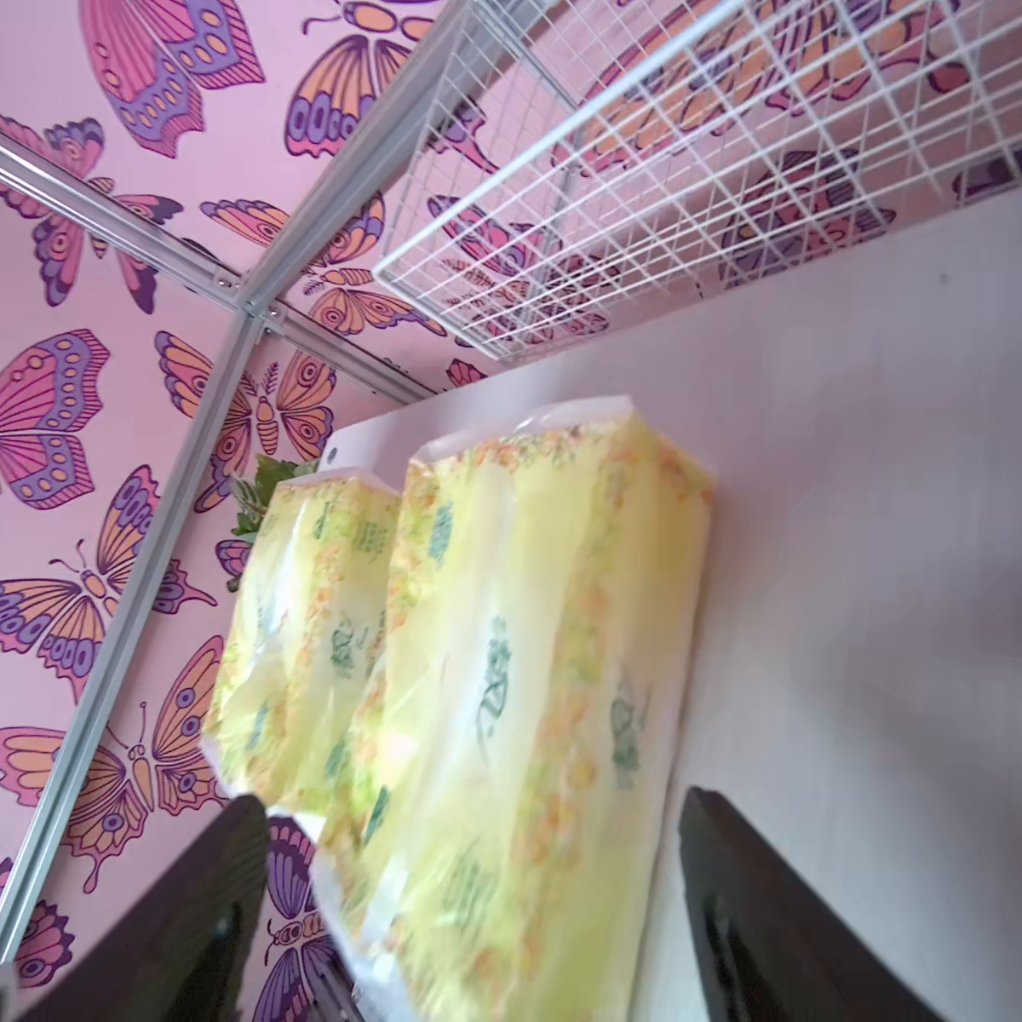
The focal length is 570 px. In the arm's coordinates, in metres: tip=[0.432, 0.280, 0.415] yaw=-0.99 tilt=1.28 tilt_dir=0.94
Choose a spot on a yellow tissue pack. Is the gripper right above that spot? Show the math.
Yellow tissue pack: pixel (521, 690)
Going straight down, the gripper lands at: (547, 840)
Offset right in the image ≈ -0.002 m
Offset up in the image ≈ 0.025 m
Image right, in the arm's axes = (cos(yaw), sin(yaw)) = (cos(-0.99), sin(-0.99)) = (0.549, -0.836)
Image up, in the arm's axes = (-sin(yaw), cos(yaw)) = (0.836, 0.549)
Move = offset right × image right + offset up × image up = -0.002 × (0.549, -0.836) + 0.025 × (0.836, 0.549) = (0.020, 0.015) m
Goal = tip + move = (0.432, 0.280) + (0.020, 0.015) = (0.452, 0.295) m
Length of the move = √(0.020² + 0.015²) = 0.025 m
Lined up (within 0.02 m)? 0.025 ≥ 0.02, so no
